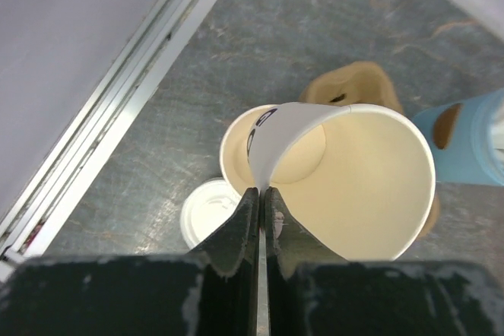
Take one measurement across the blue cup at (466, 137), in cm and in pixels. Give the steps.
Real size ≈ 9.4 cm
Edges: (460, 101), (474, 183)
Size in the image = √((474 - 460)² + (183 - 101)²) = 83 px
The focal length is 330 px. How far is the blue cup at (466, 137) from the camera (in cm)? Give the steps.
Distance = focal length · real size / size in the image = 330 · 9.4 / 83 = 37.4 cm
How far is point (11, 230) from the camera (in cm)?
42.5
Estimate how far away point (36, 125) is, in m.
0.387
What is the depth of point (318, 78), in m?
0.366
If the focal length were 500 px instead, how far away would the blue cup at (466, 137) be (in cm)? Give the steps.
Distance = focal length · real size / size in the image = 500 · 9.4 / 83 = 56.6 cm
